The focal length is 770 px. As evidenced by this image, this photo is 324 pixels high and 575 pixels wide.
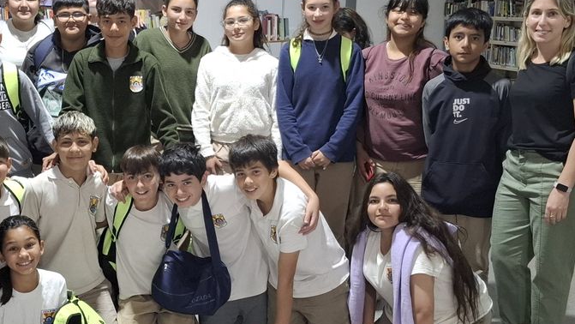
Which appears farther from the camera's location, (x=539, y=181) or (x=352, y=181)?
(x=352, y=181)

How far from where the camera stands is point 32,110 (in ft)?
10.2

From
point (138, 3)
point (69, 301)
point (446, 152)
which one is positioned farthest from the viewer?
point (138, 3)

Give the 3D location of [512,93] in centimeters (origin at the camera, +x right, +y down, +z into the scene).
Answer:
(83, -26, 306)

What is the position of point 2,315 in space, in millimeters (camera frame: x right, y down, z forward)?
(-951, 511, 2484)

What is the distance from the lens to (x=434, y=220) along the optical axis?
283 cm

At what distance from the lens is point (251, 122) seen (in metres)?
3.34

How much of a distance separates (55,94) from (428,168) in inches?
64.3

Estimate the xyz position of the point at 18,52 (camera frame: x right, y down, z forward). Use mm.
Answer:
(-1277, -520, 3563)

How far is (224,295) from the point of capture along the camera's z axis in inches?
118

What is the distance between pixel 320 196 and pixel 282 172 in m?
0.47

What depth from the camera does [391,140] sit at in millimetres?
3395

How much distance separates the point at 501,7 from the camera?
41.3 ft

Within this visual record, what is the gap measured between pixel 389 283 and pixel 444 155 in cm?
61

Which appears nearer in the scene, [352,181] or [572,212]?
[572,212]

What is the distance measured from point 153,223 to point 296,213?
562 mm

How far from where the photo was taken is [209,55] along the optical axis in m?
3.42

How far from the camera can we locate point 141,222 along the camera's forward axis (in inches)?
117

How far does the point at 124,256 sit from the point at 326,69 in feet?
3.93

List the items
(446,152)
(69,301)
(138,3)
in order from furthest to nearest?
(138,3), (446,152), (69,301)

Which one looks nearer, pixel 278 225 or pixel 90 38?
pixel 278 225

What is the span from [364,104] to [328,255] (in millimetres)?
760

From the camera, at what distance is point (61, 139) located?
9.28ft
